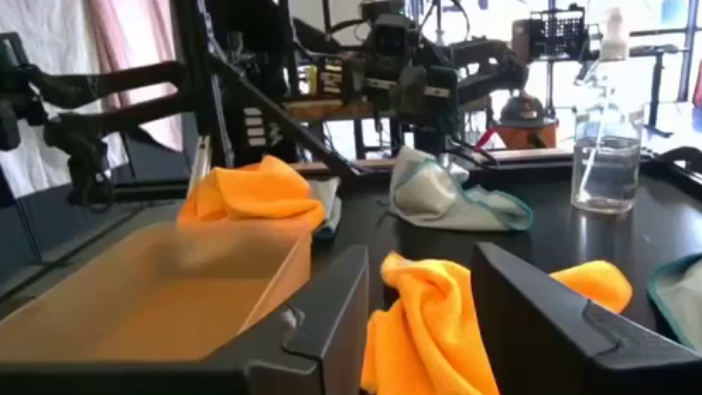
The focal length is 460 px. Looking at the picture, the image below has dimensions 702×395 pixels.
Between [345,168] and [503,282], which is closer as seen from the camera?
[503,282]

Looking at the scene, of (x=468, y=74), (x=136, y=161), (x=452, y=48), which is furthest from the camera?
(x=136, y=161)

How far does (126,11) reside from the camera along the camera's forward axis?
303.3 cm

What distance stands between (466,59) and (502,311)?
0.739m

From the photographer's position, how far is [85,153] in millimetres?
819

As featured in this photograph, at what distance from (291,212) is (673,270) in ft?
1.374

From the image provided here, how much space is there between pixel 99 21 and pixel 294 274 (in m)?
3.118

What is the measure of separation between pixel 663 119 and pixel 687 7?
1.040 meters

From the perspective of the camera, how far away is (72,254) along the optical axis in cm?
302.4

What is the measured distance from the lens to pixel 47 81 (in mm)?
755

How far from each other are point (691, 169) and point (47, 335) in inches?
33.02

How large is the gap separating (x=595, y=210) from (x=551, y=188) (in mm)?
113

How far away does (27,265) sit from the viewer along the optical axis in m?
2.706

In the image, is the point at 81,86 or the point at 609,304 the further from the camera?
the point at 81,86

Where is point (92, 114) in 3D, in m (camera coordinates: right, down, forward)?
(-0.445, -0.144, 0.829)

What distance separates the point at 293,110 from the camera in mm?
1854

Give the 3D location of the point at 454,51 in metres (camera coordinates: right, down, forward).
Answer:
(0.167, -0.236, 0.728)

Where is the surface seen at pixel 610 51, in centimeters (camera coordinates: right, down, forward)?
(31.8, -17.9, 53.4)

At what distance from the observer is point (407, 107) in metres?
0.573

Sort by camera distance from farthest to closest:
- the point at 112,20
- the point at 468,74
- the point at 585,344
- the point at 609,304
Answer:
the point at 112,20 > the point at 468,74 > the point at 609,304 > the point at 585,344

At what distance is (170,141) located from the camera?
3941 mm

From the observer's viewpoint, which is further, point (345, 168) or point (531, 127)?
point (531, 127)

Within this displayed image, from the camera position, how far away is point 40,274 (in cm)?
277.1
